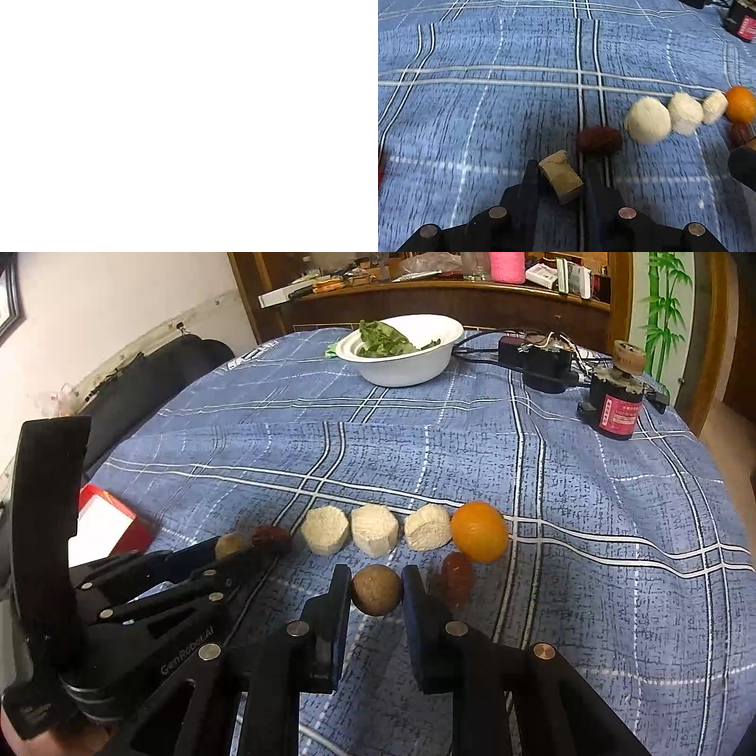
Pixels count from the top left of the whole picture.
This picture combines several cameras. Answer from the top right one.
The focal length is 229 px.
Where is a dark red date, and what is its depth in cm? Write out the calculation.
Location: (599, 140)
Edge pixels: (576, 140), (622, 140)
Size in pixels = 622 - 576 = 46 px
Physical size ≈ 2.7 cm
Depth = focal length · physical size / size in pixels = 229 · 2.7 / 46 = 13.4 cm
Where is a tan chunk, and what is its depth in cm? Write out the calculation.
Location: (561, 176)
Edge pixels: (550, 154), (574, 199)
Size in pixels = √((574 - 550)² + (199 - 154)²) = 51 px
Physical size ≈ 2.5 cm
Depth = focal length · physical size / size in pixels = 229 · 2.5 / 51 = 11.2 cm
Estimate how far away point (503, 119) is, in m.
0.146
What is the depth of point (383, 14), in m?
0.252
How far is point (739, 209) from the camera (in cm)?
10.6
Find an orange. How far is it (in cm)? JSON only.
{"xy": [740, 104], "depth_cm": 13.4}
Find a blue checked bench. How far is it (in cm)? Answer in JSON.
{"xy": [481, 41], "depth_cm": 19.7}
